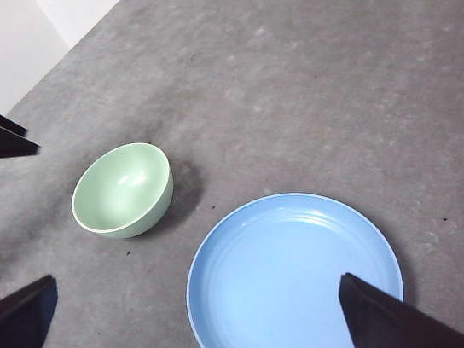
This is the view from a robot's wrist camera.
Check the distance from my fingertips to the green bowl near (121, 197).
16.9 in
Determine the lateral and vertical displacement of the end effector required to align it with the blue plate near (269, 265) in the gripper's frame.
2.9 in to the right, 5.6 in down
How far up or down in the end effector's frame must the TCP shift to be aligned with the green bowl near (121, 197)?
5.0 in down
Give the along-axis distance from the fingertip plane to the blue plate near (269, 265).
9.5 in
